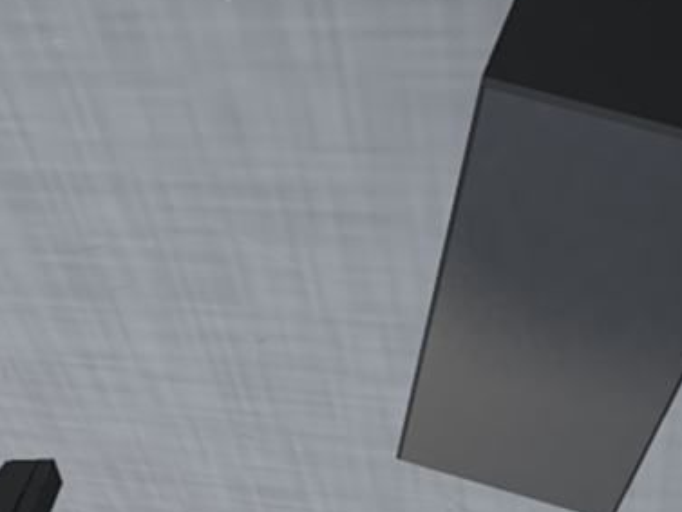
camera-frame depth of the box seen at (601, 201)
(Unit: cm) 10.4 centimeters
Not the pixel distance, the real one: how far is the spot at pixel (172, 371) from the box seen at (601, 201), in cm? 17.3 centimeters
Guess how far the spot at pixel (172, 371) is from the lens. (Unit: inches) 10.1 inches
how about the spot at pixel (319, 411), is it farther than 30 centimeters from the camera No
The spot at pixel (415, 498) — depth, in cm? 25.8 centimeters
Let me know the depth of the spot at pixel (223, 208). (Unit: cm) 21.7 centimeters
